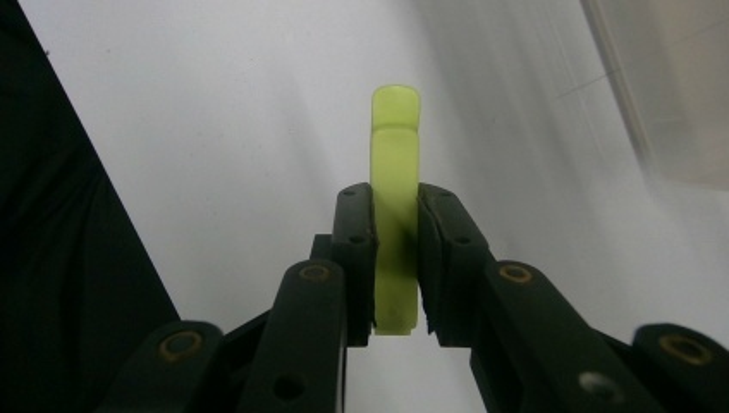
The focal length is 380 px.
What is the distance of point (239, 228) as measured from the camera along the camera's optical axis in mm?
185

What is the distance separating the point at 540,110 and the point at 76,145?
0.28 meters

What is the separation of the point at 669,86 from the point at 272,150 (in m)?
0.18

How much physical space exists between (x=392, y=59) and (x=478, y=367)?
0.467 ft

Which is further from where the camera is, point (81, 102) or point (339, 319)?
point (81, 102)

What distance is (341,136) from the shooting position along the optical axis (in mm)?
178

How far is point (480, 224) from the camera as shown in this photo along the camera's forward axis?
0.18 metres

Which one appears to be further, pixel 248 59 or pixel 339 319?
pixel 248 59

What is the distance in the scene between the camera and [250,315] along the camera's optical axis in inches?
7.45

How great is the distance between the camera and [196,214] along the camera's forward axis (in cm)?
18.5

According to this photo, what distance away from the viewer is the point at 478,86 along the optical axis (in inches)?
6.82

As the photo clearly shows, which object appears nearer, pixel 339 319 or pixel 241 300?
pixel 339 319

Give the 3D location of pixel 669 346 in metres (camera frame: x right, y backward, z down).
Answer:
(0.046, -0.056, 0.021)

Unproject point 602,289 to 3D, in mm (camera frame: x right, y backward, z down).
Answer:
(116, -180, 41)

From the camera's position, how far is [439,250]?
0.08 meters

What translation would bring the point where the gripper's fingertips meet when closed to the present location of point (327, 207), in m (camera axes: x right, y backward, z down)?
(-0.026, -0.070, -0.006)

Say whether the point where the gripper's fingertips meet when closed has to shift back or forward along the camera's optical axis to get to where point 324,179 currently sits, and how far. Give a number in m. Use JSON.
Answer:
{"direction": "forward", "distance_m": 0.068}

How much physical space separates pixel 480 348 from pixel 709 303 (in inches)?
7.02

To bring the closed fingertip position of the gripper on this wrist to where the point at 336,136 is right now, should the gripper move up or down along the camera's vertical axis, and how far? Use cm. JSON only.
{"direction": "up", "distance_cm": 4.0}

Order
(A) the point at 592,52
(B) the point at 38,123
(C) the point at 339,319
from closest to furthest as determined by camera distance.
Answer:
(C) the point at 339,319 → (A) the point at 592,52 → (B) the point at 38,123

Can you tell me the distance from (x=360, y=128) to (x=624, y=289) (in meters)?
0.15

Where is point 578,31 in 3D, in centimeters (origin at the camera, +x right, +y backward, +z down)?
(9.7, -16.8, -7.9)

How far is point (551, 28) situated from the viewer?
169mm

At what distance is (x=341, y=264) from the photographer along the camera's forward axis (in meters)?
0.07

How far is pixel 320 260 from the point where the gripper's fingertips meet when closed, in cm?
4.1

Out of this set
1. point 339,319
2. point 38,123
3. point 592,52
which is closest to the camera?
point 339,319

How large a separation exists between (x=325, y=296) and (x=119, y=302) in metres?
0.24
